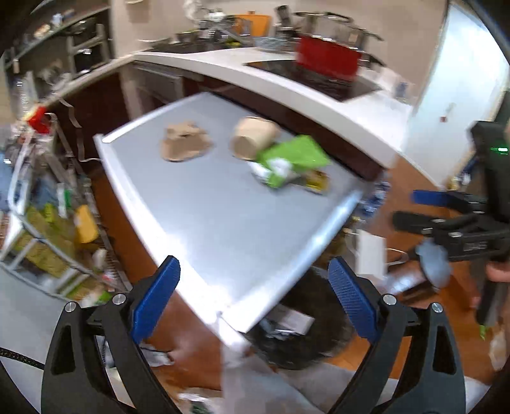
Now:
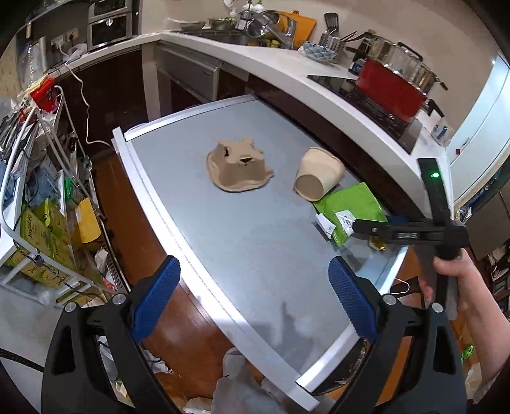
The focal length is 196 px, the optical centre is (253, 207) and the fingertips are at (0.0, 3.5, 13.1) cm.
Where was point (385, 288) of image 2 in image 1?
[332, 227]
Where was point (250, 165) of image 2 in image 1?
[190, 138]
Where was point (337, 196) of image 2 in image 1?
[273, 151]
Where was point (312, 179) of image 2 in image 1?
[242, 140]
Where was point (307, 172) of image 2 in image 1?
[239, 135]
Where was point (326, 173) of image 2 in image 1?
[259, 133]
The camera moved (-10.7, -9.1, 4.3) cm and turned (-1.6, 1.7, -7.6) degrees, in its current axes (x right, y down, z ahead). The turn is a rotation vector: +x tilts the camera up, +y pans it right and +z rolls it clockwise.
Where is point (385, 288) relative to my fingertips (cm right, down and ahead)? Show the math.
Same point in image 1: (332, 227)
Lens distortion: too large to triangulate
Depth by eye ≈ 24.8 cm
Right of the camera ≈ 21.7 cm
Down from the camera ≈ 13.2 cm
Offset = (right, down, depth) - fingertips = (21.7, 13.2, 24.8) - (0.0, 3.5, 13.1) = (21.7, 9.7, 11.7) cm
Between the fingers? no
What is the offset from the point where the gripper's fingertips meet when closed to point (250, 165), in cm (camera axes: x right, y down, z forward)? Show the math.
Same point in image 1: (190, 138)
Lens distortion: too large to triangulate
Depth by eye ≈ 29.6 cm
Right of the camera ≈ -0.4 cm
Down from the camera ≈ -6.6 cm
Offset = (right, down, depth) - fingertips = (-0.4, -6.6, 29.6) - (0.0, 3.5, 13.1) = (-0.4, -10.1, 16.5) cm
Between the fingers? no
